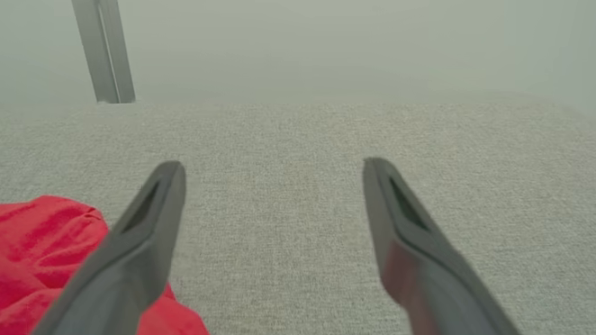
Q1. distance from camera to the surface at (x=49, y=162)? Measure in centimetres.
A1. 35.5 cm

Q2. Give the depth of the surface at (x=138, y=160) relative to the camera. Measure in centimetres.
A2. 36.0 cm

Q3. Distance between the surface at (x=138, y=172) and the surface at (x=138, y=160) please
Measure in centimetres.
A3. 1.9 cm

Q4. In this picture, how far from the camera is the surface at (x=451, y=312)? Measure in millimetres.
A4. 73 mm

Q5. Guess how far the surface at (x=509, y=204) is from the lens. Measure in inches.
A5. 13.2 in

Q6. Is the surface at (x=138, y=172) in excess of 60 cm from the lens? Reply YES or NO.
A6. NO

